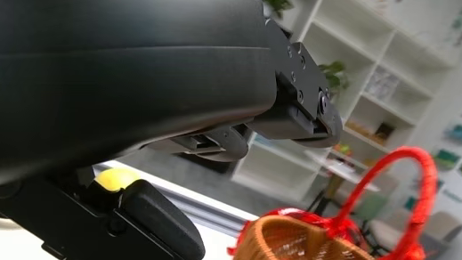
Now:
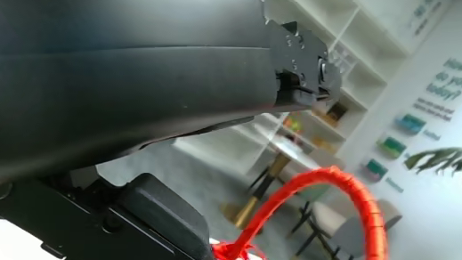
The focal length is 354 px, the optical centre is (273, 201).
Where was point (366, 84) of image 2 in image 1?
[411, 100]
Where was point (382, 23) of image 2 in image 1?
[420, 41]
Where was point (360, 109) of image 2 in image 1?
[408, 125]
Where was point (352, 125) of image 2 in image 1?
[400, 142]
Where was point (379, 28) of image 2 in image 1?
[418, 45]
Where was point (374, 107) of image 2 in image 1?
[422, 121]
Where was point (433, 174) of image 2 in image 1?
out of view
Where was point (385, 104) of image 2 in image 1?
[434, 117]
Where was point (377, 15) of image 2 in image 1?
[415, 34]
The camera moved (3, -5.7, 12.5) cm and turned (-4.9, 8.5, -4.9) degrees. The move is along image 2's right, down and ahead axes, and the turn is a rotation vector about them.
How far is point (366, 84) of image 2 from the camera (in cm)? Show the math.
Match in image 1: (411, 100)
Lens distortion: small
Corrected for the turn = (411, 100) rotated by (4.9, -8.5, 4.9) degrees = (365, 82)
Parallax in y = 82 - 84 = -2 px, too small to triangulate
Depth by eye ≈ 378.5 cm
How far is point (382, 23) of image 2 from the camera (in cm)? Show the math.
Match in image 1: (420, 41)
Lens distortion: small
Corrected for the turn = (420, 41) rotated by (4.9, -8.5, 4.9) degrees = (380, 24)
Parallax in x = 380 - 382 = -2 px, too small to triangulate
Depth by eye ≈ 331.2 cm
